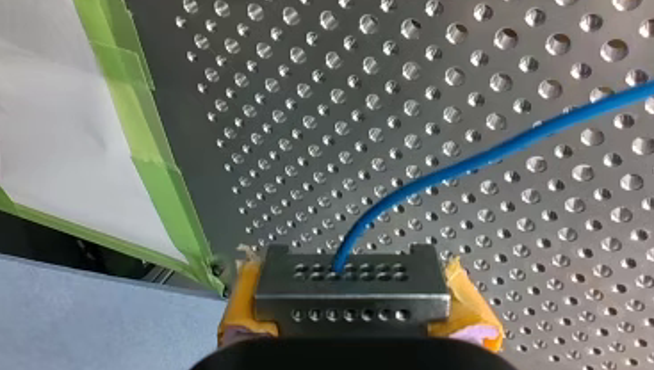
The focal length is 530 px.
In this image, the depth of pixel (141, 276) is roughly 1077 mm.
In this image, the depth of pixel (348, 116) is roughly 283 mm.
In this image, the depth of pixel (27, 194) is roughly 557 mm.
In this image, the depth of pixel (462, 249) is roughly 309 mm.
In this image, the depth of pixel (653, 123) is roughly 212 mm.
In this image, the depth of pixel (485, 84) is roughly 235 mm.
